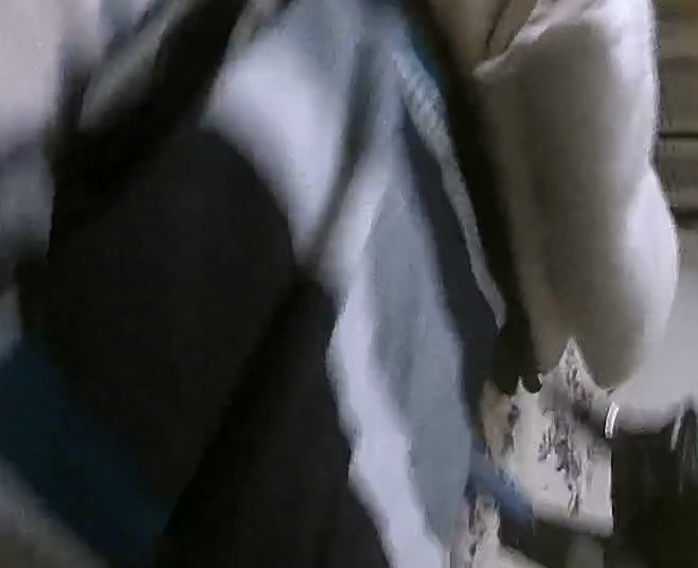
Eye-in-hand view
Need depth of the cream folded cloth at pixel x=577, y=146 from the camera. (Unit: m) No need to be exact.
about 0.34 metres

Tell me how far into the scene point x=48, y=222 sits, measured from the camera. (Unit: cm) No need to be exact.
about 14 centimetres

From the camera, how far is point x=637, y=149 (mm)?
about 342 millimetres

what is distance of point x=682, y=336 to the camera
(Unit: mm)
about 1292 millimetres

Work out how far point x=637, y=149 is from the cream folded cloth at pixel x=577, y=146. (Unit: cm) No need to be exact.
about 4 centimetres

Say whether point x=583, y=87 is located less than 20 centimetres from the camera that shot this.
no

